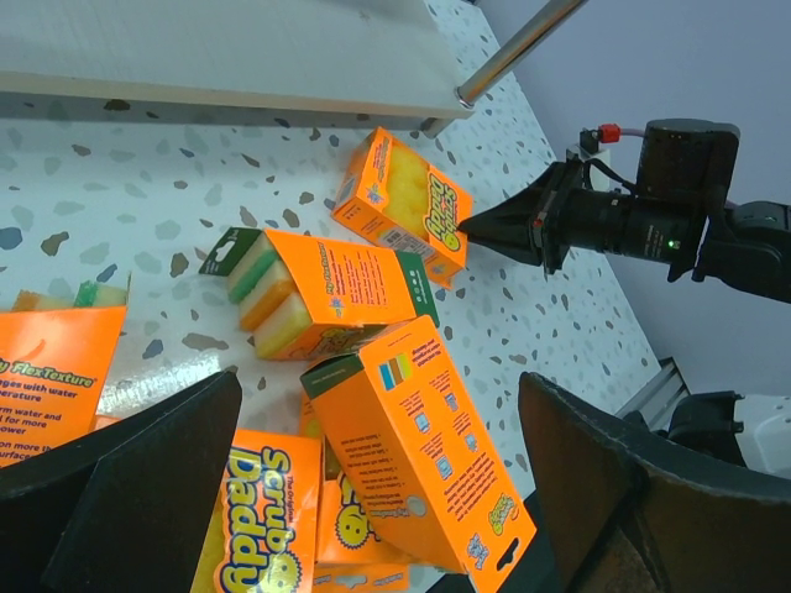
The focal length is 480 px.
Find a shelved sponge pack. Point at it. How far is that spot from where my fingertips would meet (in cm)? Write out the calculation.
Where the fingertips would meet: pixel (376, 380), depth ≈ 14.8 cm
Shelved sponge pack: pixel (314, 295), depth ≈ 31.5 cm
Forward = object depth − fingertip depth = 31.5 − 14.8 = 16.7 cm
Right of the fingertips ≈ -5.0 cm
Down from the fingertips ≈ -2.7 cm
Total distance = √(forward² + right² + down²) = √(16.7² + (-5.0)² + (-2.7)²) = 17.6 cm
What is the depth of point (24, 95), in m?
0.319
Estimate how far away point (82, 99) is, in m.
0.343
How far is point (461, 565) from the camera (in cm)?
26.6
